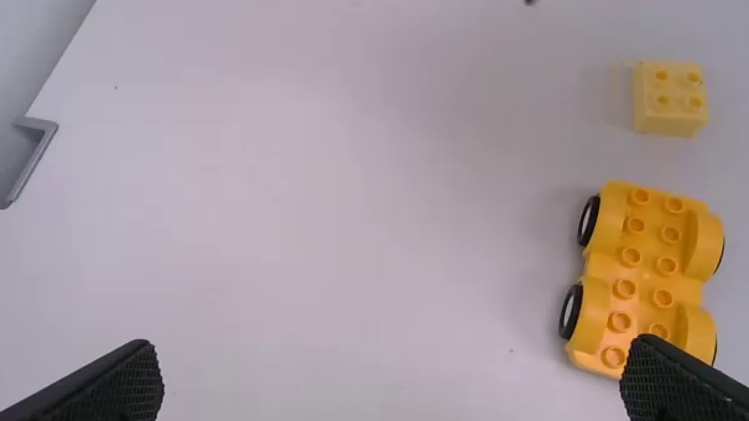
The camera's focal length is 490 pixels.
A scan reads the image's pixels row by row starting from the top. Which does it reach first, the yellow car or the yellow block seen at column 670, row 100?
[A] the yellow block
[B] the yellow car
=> [A]
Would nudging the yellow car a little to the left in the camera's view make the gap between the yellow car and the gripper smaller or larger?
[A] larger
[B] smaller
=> [B]
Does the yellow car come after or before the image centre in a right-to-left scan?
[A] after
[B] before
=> [B]
